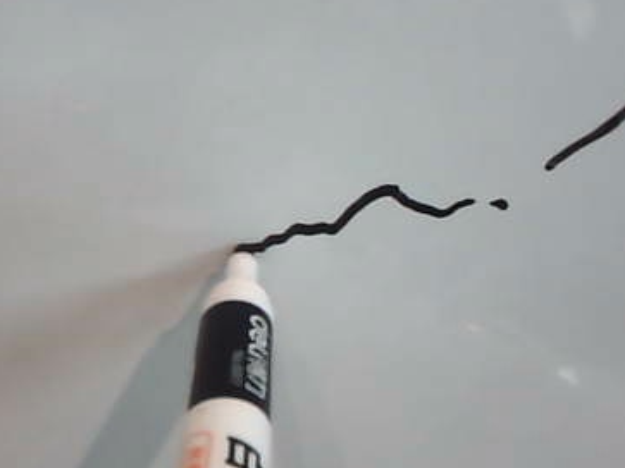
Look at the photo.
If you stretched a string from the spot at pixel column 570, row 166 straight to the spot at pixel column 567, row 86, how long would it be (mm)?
16 mm
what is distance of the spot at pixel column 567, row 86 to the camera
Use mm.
165 mm
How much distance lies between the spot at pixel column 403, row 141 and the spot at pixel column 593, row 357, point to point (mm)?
64 mm
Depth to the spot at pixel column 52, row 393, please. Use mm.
214 mm
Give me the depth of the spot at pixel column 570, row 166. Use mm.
168 mm
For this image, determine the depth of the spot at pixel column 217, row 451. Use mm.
105 mm
